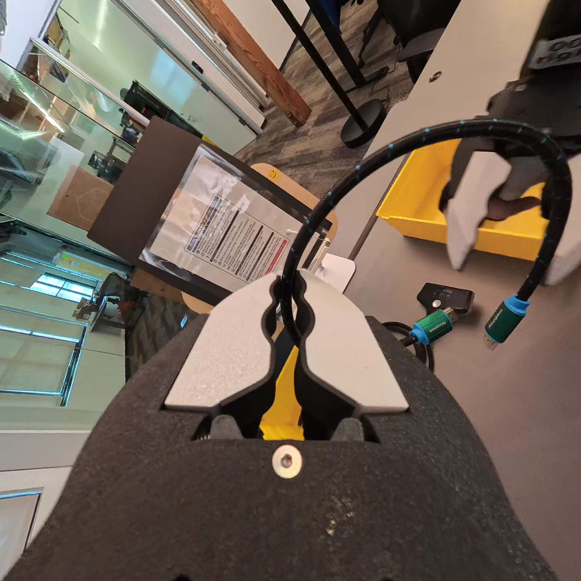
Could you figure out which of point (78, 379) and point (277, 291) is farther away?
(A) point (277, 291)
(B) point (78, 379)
(B) point (78, 379)
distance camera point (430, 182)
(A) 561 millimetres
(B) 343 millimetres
(A) 561 millimetres
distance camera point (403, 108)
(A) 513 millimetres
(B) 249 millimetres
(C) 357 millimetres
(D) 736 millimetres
(D) 736 millimetres
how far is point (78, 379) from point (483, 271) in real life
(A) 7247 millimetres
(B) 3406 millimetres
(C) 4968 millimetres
(C) 4968 millimetres
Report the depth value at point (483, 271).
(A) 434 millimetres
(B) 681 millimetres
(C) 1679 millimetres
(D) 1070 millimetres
(A) 434 millimetres
